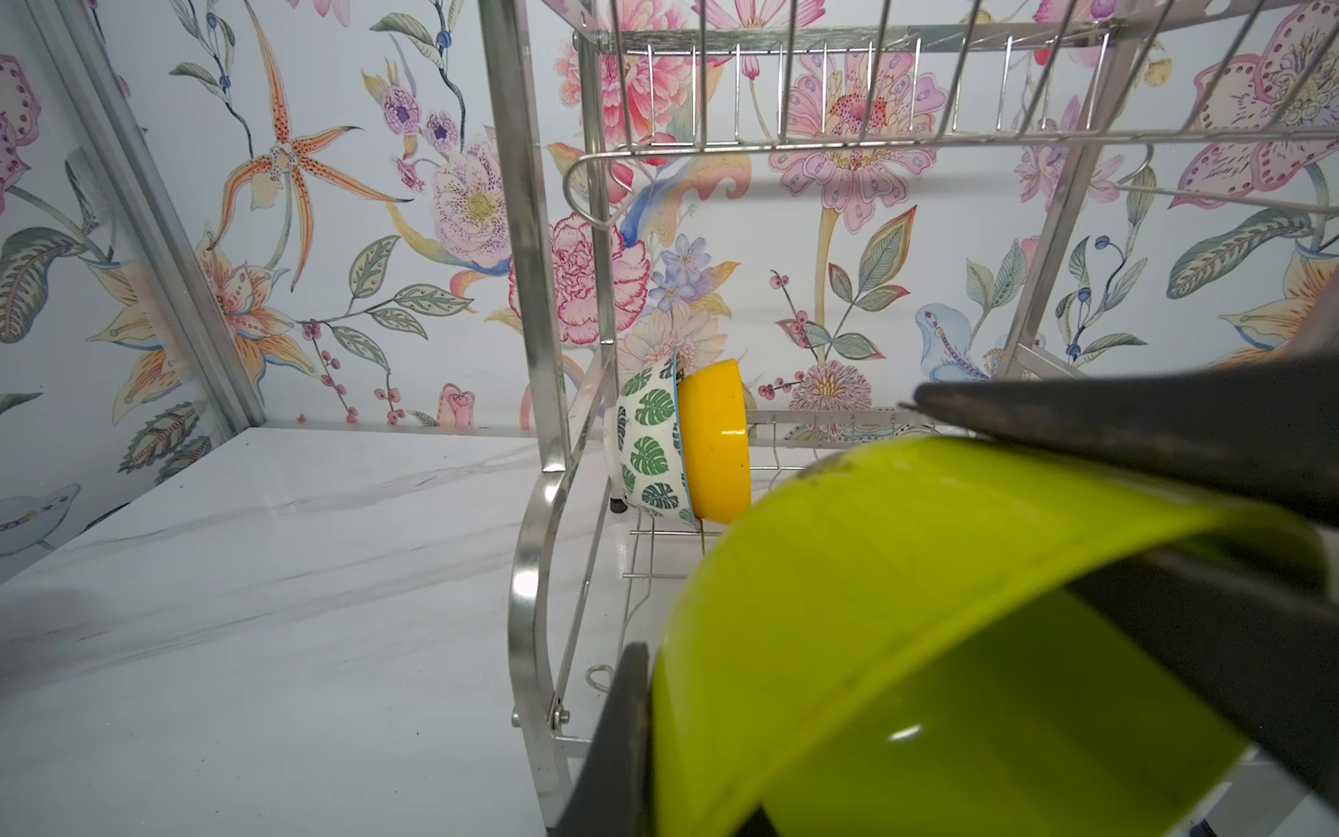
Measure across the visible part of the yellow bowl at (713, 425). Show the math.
Physical span ≈ 3.9 cm
Edges: (683, 447), (747, 440)
Span in pixels = √((747 − 683)² + (447 − 440)²) = 64 px
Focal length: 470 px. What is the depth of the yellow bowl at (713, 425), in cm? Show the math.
Distance = focal length × physical span ÷ span in pixels = 470 × 3.9 ÷ 64 = 28.6 cm
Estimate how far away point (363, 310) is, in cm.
54.4
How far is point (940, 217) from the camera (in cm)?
46.0
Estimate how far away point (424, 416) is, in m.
0.596
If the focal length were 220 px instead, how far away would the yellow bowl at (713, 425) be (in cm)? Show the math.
Distance = focal length × physical span ÷ span in pixels = 220 × 3.9 ÷ 64 = 13.4 cm
